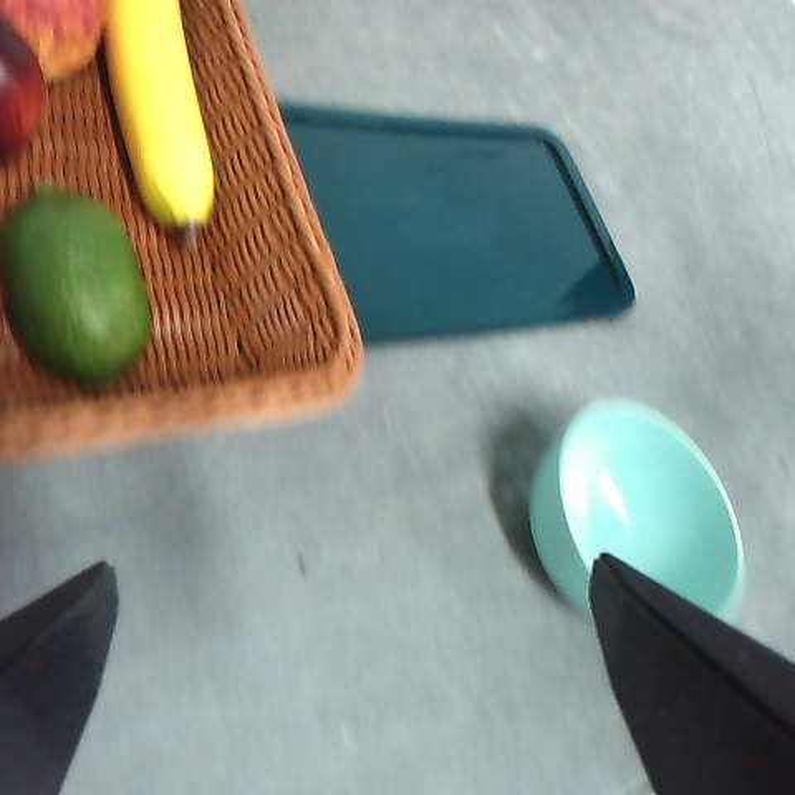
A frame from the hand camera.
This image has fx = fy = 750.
The up/down offset of the dark-green avocado from the tool axis, in the end effector's frame, is 1.1 cm up.
Distance from the fingertips to the brown wicker basket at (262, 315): 25.3 cm.
With the gripper as reference, the dark-green avocado sits to the left.
The forward distance from the fingertips along the gripper's axis to the dark-green avocado is 17.8 cm.
